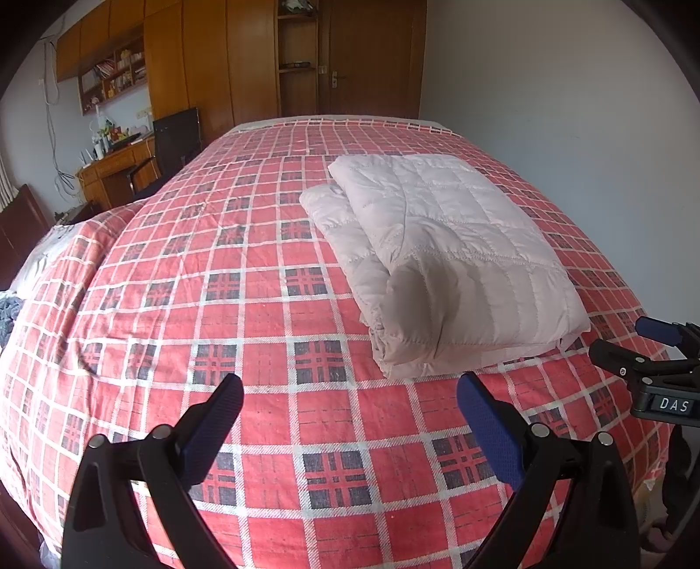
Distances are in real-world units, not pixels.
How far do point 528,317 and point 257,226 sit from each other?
356mm

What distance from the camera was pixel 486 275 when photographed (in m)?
0.179

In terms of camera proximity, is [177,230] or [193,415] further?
[177,230]

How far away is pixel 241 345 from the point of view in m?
0.232

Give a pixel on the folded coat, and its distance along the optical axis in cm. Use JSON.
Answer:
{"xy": [442, 258], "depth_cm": 18.0}

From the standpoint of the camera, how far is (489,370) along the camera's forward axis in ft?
0.708

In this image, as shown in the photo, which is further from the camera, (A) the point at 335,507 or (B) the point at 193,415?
(A) the point at 335,507

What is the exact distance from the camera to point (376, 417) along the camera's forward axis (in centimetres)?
19.2

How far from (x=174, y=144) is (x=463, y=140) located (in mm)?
2070

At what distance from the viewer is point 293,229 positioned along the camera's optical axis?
36.2 centimetres

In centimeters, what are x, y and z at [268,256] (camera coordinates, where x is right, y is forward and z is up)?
(-10.2, 32.0, 5.2)

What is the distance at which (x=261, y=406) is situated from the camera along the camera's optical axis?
0.194 m

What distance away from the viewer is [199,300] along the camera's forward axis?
269mm

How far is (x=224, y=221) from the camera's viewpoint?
0.381 meters

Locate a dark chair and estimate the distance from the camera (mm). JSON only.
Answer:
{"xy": [174, 140], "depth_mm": 1524}

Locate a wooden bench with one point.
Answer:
(117, 168)

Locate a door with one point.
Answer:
[367,57]

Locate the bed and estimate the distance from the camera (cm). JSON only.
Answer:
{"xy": [262, 306], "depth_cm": 26.5}

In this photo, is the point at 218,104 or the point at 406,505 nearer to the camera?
the point at 406,505

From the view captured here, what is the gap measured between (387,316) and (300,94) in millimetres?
2476

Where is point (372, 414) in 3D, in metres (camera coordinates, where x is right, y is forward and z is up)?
(0.018, 0.194, -0.090)

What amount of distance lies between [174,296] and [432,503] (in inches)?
13.14
